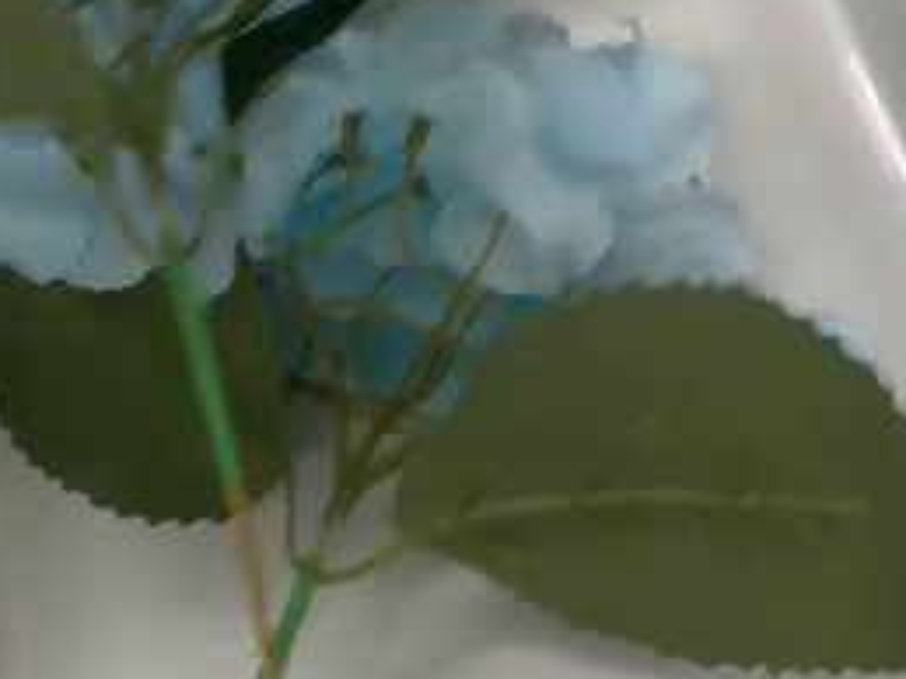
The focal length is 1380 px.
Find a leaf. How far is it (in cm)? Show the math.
Position in the image: (708, 477)
Edge pixels: (689, 659), (718, 292)
Size in the image = √((718 − 689)² + (659 − 292)²) = 368 px
Physical size ≈ 7.2 cm
Depth = focal length × physical size ÷ size in the image = 1380 × 7.2 ÷ 368 = 27.0 cm
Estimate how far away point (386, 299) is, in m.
0.300
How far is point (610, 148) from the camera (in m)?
0.293
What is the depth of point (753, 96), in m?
0.350
